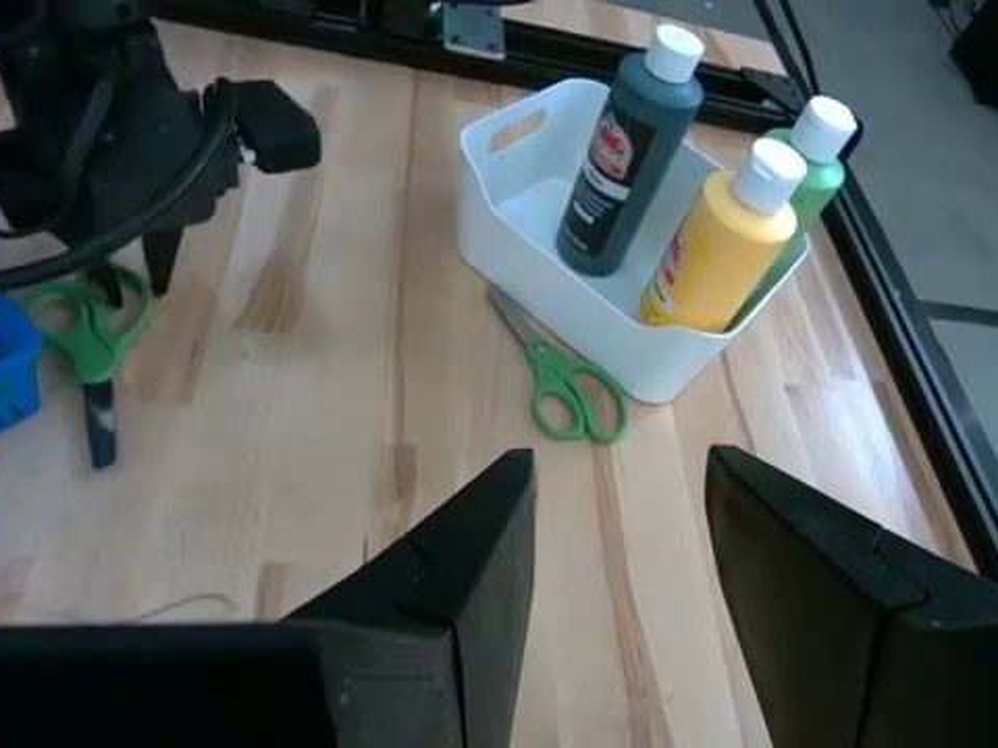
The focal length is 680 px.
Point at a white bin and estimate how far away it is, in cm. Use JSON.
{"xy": [516, 175], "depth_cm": 46.6}
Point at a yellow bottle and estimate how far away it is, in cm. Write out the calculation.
Pixel: (737, 229)
Opposite edges: (683, 325), (785, 144)
Apparent size = sqrt((785 - 683)^2 + (325 - 144)^2) = 208 px
True size: about 10.1 cm
Distance = focal length * true size / apparent size = 680 * 10.1 / 208 = 33.0 cm
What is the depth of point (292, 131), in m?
0.335
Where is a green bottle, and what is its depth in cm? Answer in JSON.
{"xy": [820, 134], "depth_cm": 34.2}
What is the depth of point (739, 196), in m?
0.309
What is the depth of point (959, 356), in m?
1.989
